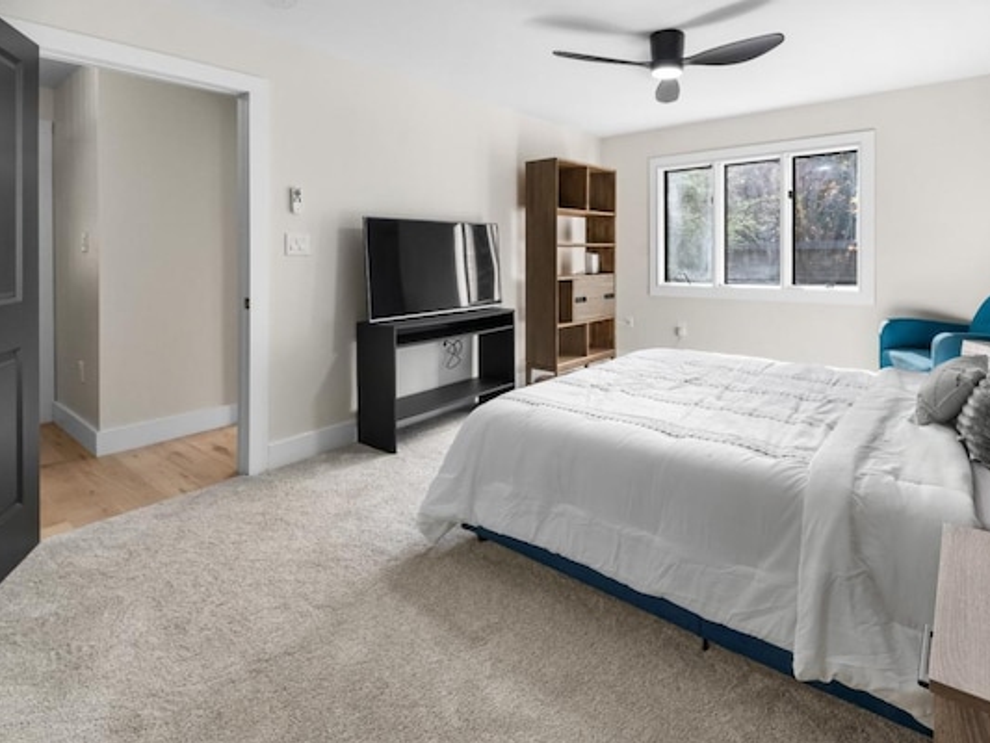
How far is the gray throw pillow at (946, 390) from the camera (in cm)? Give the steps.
Opposite edges: (971, 355), (922, 425)
Real span ≈ 27.2 cm
Span in the image = √((971 - 922)² + (425 - 355)²) = 85 px
Focal length ≈ 640 px
Distance = focal length × real span / span in the image = 640 × 27.2 / 85 = 204.8 cm
